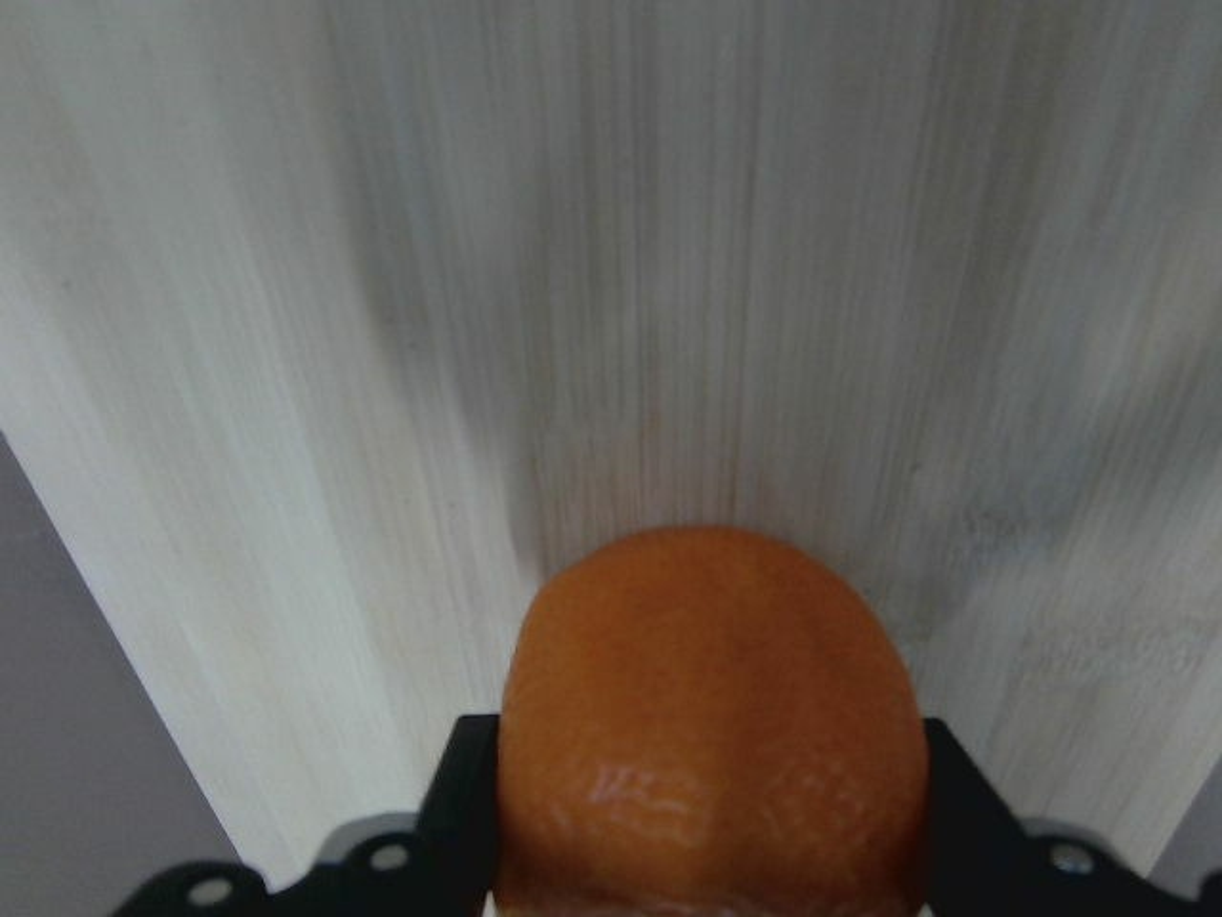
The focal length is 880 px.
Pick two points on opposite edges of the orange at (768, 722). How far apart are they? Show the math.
Actual span: about 5.8 cm
Opposite edges: (503, 722), (919, 722)
Span in the image = 919 - 503 = 416 px
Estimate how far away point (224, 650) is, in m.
0.182
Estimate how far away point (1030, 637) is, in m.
0.172
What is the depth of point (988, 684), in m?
0.181
